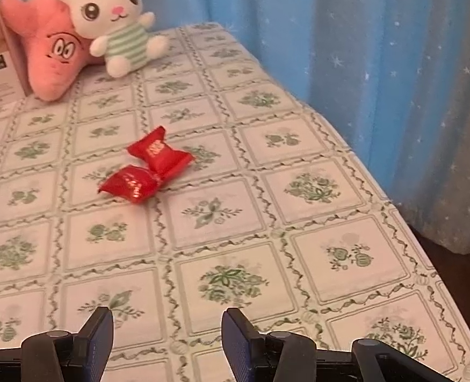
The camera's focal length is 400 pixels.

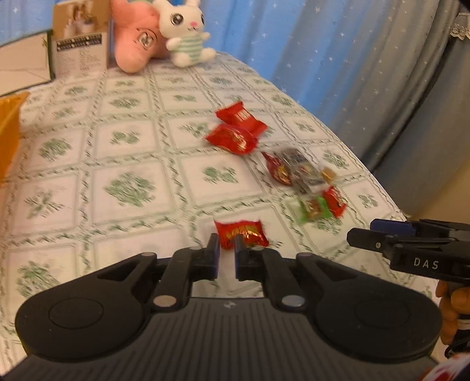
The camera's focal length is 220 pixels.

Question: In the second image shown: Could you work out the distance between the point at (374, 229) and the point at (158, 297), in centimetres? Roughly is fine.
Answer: 23cm

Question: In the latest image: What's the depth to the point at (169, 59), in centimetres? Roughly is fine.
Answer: 48cm

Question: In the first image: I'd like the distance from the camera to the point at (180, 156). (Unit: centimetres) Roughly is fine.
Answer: 42cm

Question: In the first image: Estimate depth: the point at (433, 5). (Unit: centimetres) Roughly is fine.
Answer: 81cm

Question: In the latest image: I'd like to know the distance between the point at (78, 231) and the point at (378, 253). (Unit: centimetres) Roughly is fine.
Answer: 33cm

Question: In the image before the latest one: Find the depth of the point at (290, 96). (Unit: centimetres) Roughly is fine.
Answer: 52cm

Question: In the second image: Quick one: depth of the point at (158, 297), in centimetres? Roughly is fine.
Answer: 6cm

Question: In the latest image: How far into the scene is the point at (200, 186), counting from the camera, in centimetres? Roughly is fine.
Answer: 23cm

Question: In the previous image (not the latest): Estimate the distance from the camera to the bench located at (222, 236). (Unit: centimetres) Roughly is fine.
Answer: 35cm

